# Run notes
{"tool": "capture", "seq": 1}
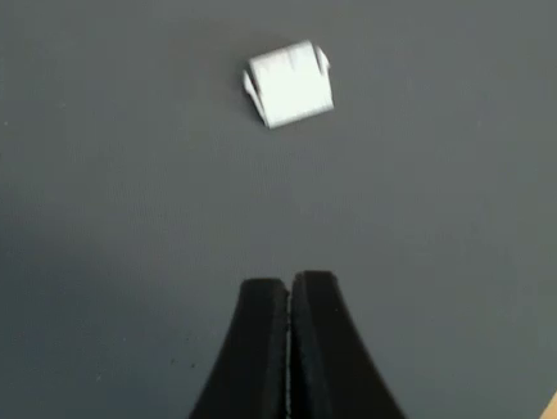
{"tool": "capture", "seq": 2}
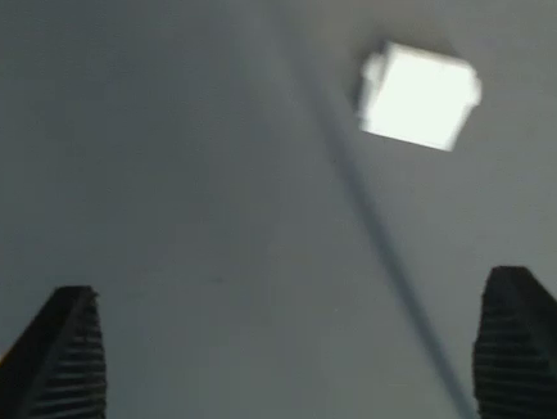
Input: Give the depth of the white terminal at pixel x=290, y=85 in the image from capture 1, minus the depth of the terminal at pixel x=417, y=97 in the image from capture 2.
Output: 0.061 m
